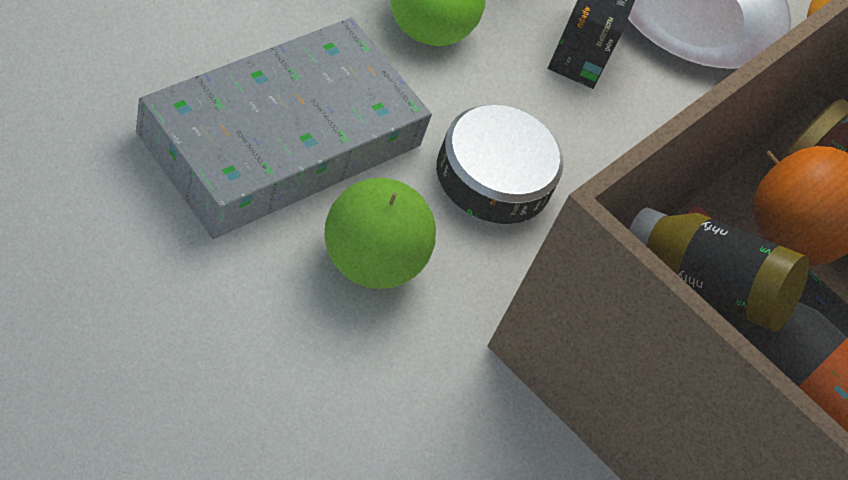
[request] nearer the camera? the box at x=590, y=39 or the surface at x=207, y=421
[reply] the surface at x=207, y=421
[request] Need depth of the surface at x=393, y=189 from the camera. (Unit: centimeters)
[reply] 85.8 centimetres
[request] How far does the can at x=499, y=164 sit from the bottle at x=727, y=265 in centimeters?
[reply] 21.7 centimetres
[request] distance camera the can at x=499, y=164
(Unit: centimeters)
[reply] 92.9 centimetres
[request] The bottle at x=727, y=265 and the surface at x=259, y=144: which of them is farther from the lens?
[reply] the surface at x=259, y=144
